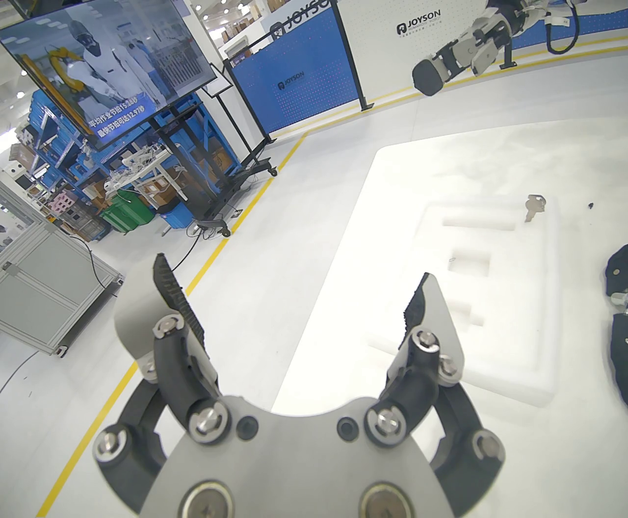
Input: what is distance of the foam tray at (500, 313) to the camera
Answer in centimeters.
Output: About 26.3 cm
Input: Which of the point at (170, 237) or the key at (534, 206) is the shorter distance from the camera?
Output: The key at (534, 206)
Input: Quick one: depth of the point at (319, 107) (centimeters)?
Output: About 305.6 cm
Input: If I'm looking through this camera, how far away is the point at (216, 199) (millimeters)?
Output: About 2420 mm
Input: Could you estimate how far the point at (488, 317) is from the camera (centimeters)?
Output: About 26.7 cm
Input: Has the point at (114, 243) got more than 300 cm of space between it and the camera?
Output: Yes
